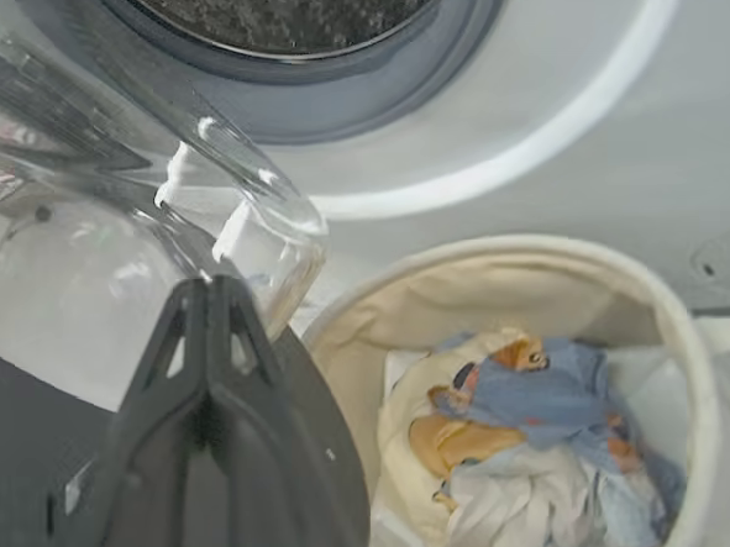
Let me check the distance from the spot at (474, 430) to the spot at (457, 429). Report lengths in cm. 1.3 centimeters
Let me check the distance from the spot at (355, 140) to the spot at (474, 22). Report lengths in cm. 15.0 centimeters
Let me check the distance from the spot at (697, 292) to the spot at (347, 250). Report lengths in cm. 27.9 centimeters
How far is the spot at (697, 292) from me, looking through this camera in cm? 55.6 centimeters
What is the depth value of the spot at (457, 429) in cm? 45.3 centimeters
